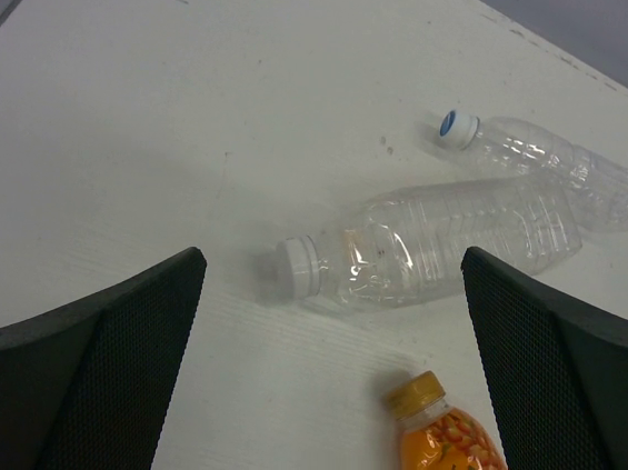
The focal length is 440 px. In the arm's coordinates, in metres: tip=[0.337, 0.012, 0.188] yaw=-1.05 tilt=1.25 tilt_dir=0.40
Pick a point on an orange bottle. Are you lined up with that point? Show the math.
Orange bottle: pixel (441, 437)
Spot straight below the gripper: (249, 332)
Error right in the image ≈ 0.121 m
Error up in the image ≈ -0.066 m
Image right, in the arm's axes = (cos(yaw), sin(yaw)) = (cos(-1.05), sin(-1.05)) = (0.498, -0.867)
Image up, in the arm's axes = (-sin(yaw), cos(yaw)) = (0.867, 0.498)
Move = error right × image right + error up × image up = 0.121 × (0.498, -0.867) + (-0.066) × (0.867, 0.498) = (0.003, -0.138) m
Target = tip + move = (0.337, 0.012) + (0.003, -0.138) = (0.340, -0.126) m
Length of the move = √(0.003² + (-0.138)²) = 0.138 m
Lined up (within 0.02 m)? 0.138 ≥ 0.02, so no
